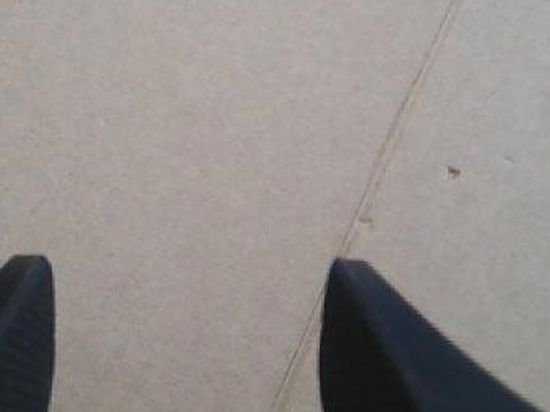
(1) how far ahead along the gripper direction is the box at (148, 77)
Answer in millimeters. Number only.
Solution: 212
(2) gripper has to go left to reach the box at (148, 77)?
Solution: yes
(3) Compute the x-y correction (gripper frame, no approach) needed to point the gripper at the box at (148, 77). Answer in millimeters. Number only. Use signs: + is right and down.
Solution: (-14, 34)
